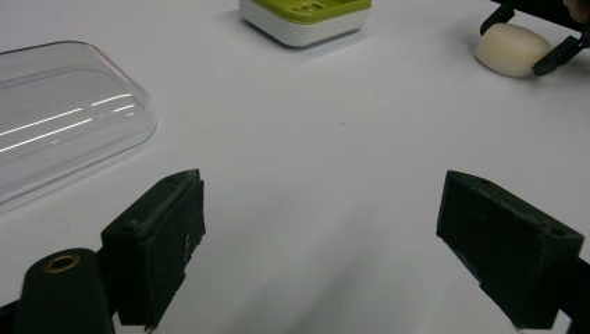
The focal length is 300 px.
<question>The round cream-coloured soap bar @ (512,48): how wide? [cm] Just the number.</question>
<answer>6.0</answer>
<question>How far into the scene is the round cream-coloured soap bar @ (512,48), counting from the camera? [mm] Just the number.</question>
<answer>323</answer>
